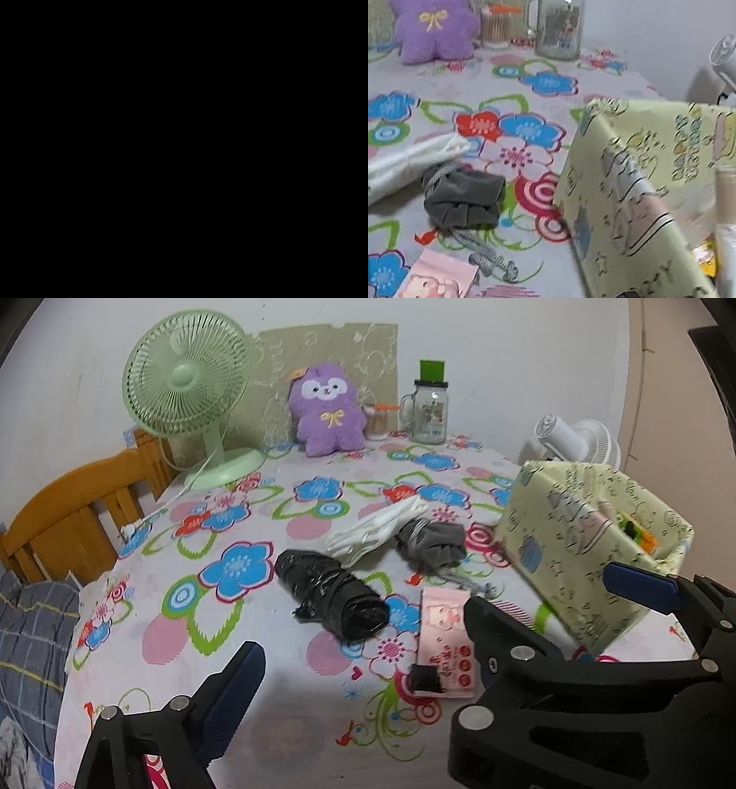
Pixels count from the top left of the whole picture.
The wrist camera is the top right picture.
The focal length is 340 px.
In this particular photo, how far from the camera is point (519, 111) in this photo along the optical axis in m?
0.393

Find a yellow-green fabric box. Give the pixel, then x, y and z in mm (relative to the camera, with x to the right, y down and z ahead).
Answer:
(651, 207), at (42, 23, 136)

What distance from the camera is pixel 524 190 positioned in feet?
0.912

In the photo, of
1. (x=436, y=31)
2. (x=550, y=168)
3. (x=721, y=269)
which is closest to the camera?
(x=721, y=269)

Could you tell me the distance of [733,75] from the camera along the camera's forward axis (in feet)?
2.136

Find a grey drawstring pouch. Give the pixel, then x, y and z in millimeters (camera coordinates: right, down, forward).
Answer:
(467, 195), at (-54, 30, 212)

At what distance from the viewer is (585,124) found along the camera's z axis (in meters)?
0.198

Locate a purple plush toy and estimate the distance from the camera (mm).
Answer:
(434, 7), 476 mm

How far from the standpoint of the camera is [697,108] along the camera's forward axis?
9.01 inches

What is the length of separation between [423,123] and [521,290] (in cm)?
22.5

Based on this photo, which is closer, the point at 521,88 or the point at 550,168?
the point at 550,168

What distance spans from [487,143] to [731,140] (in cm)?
22.5

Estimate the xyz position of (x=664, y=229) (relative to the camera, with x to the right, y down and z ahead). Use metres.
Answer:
(0.045, 0.030, 0.126)

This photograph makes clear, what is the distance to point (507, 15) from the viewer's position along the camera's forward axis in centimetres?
55.1

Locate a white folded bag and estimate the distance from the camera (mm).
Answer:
(404, 169), 209 mm

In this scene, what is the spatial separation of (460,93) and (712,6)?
2.199 feet

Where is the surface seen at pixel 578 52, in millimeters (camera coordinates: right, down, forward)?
(50, -165, 567)

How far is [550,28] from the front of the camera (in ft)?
1.746

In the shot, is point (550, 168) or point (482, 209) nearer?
point (482, 209)

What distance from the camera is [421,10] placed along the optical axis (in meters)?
0.473

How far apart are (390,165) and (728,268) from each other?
9.06 inches
